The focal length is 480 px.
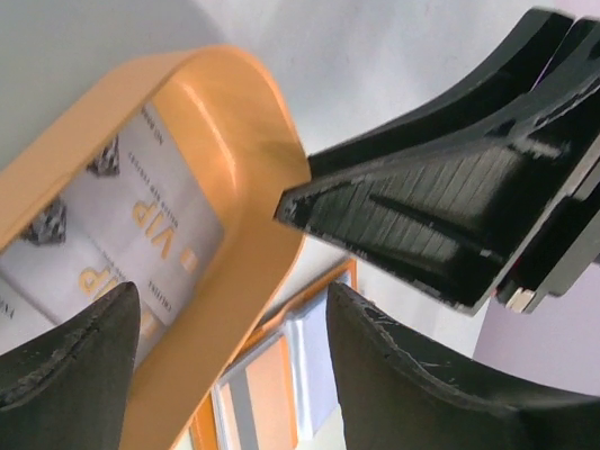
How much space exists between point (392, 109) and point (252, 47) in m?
0.16

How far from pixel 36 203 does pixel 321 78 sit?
0.19 m

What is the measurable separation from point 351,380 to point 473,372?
1.51 inches

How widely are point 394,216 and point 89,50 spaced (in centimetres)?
12.4

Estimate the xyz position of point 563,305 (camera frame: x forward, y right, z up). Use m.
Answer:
(0.720, 0.362, -0.113)

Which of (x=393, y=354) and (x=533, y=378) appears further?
(x=533, y=378)

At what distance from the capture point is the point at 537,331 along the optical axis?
28.44 inches

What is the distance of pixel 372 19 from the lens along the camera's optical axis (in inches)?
12.41

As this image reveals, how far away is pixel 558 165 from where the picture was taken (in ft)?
0.55

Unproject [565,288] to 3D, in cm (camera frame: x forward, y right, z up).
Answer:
(18.4, 9.3, -2.3)

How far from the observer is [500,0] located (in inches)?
20.01

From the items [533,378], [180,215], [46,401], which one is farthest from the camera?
[533,378]

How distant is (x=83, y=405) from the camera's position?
0.294ft

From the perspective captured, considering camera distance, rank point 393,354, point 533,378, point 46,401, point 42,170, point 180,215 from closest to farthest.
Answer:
point 46,401 < point 393,354 < point 42,170 < point 180,215 < point 533,378

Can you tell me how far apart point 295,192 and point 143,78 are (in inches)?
2.67

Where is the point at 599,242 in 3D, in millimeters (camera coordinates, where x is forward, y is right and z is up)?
(174, 98, -6)

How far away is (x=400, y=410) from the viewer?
3.31 inches

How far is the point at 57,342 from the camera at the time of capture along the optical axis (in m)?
0.09

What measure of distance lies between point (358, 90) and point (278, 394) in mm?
193

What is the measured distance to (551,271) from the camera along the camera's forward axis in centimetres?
17.9

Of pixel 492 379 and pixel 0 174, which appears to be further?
pixel 0 174

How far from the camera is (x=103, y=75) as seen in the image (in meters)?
0.17

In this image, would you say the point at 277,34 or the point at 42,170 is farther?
the point at 277,34
